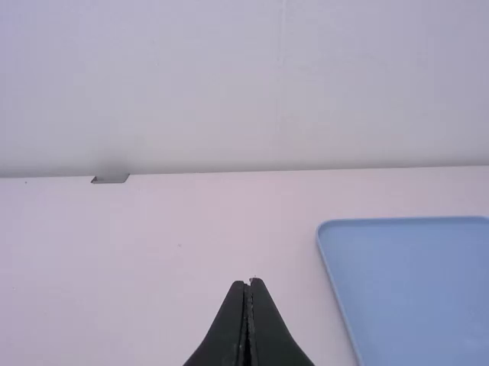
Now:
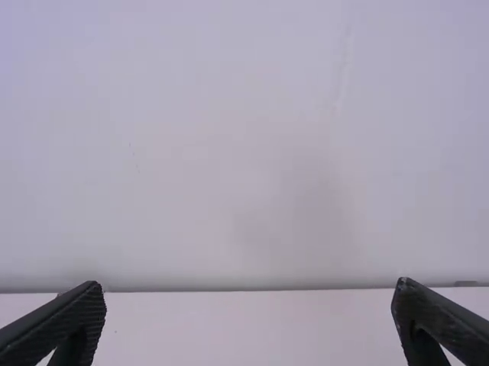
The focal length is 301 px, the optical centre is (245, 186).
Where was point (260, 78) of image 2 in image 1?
out of view
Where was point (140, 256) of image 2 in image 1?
[157, 141]
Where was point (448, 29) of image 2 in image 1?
out of view
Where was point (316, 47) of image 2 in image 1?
out of view
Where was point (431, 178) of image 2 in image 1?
[355, 64]
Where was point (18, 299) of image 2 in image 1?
[67, 177]
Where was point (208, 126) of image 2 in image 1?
[205, 25]
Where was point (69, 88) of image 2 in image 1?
[119, 0]
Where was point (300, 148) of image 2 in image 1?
[264, 41]
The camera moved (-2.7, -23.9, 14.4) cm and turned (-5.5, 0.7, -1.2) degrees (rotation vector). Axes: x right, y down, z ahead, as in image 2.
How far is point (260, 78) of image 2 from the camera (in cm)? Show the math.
Same point in image 1: out of view, so can't triangulate
Depth by eye ~ 27.1 cm
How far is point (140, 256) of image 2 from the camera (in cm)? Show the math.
Same point in image 1: (157, 141)
Lens distortion: small
Corrected for the turn = (157, 141) rotated by (5.5, -0.7, 1.2) degrees = (153, 109)
Parallax in y = 109 - 256 = -147 px
Pixels from centre = 109 - 186 = -77 px
Depth = (focal length * move down - pixels from centre * move ahead) / parallax = (301 * (-23.9) - (-77) * 14.4) / (-147) = (-7193.9 - (-1108.8)) / (-147) = -6085.1 / (-147) = 41.4 cm
